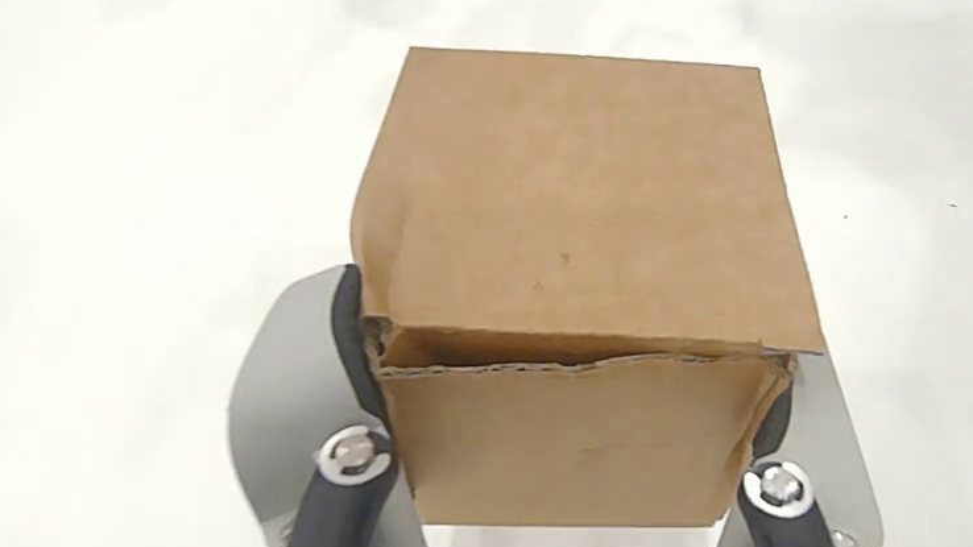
Input: What's the length of the vector from the carton @ 589,219 to the tabletop @ 73,154, in cm? Digits only.
Output: 32.5
Input: which one closer to camera, the carton @ 589,219 or the tabletop @ 73,154?
Output: carton
Input: Is the breadth of the carton @ 589,219 smaller than 10 centimetres?
Output: yes
